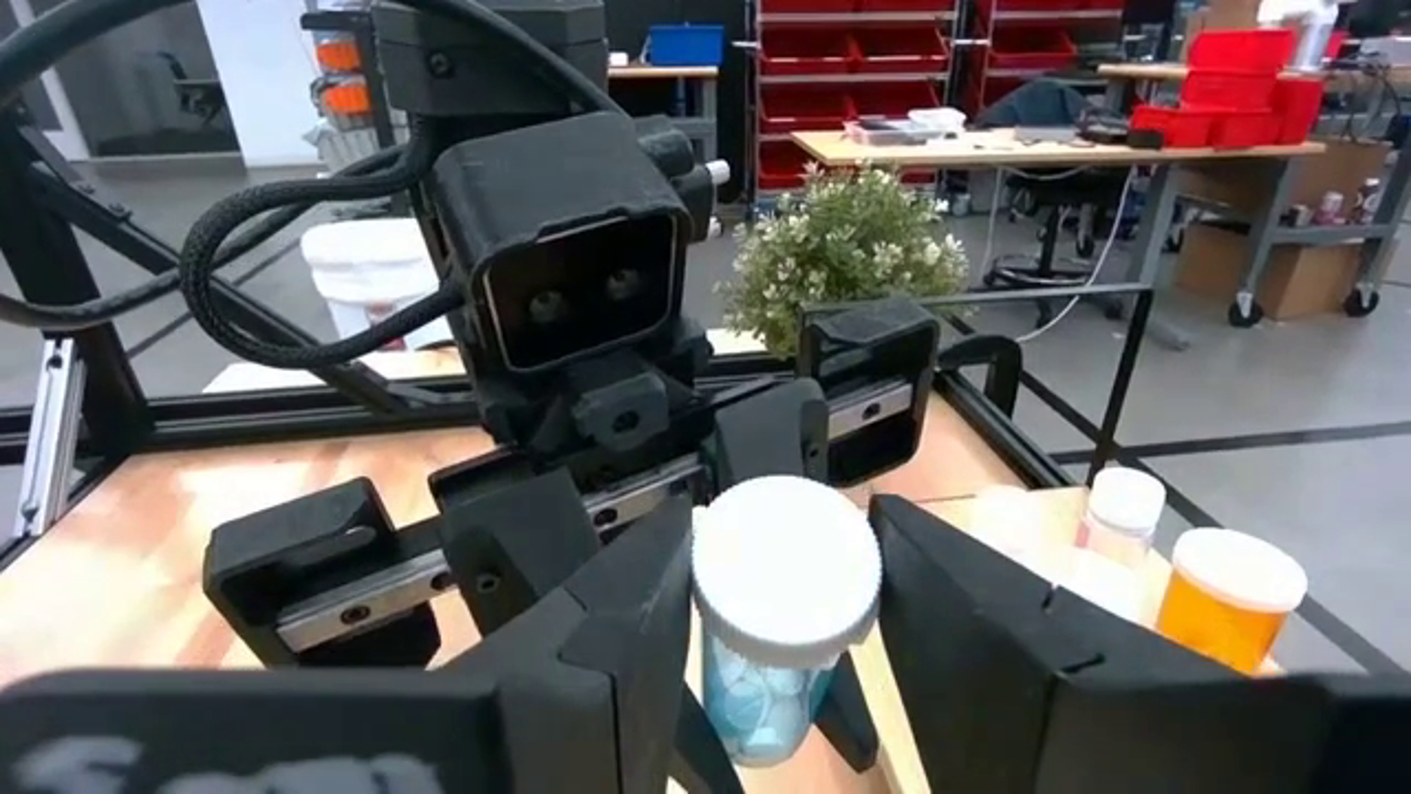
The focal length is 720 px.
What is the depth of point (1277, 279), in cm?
284.0
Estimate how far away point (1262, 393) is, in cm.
237.4
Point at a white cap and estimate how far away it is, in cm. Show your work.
Pixel: (785, 559)
Endpoints: (787, 477), (787, 667)
Size in pixels = 667 - 477 = 190 px
Real size ≈ 2.7 cm
Distance from the camera = focal length · real size / size in pixels = 720 · 2.7 / 190 = 10.2 cm
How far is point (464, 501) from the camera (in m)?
0.159
